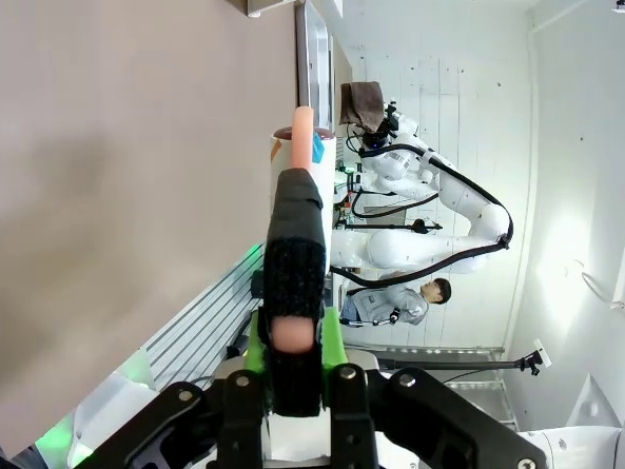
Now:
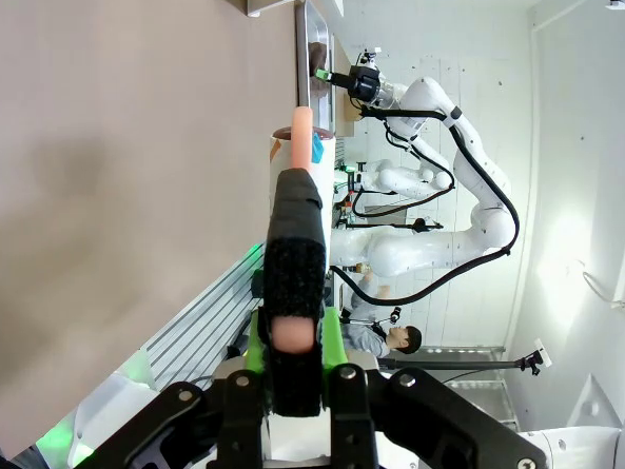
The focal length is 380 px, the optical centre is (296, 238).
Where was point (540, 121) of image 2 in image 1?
[539, 122]
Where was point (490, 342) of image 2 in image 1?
[489, 342]
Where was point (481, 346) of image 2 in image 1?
[480, 346]
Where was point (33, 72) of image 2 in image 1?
[34, 71]
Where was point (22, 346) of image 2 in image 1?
[22, 345]
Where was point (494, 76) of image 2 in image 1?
[493, 77]
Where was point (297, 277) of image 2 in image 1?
moved
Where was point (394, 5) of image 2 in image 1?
[394, 6]
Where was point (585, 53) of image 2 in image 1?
[584, 54]
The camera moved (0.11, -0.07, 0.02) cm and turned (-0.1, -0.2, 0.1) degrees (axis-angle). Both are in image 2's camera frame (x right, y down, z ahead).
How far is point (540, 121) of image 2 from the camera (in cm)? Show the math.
In image 1: (539, 122)
Lens distortion: too large to triangulate
Depth ~ 352.3 cm
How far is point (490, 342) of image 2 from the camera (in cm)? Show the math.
In image 1: (489, 342)
Lens distortion: too large to triangulate
Depth ~ 435.6 cm
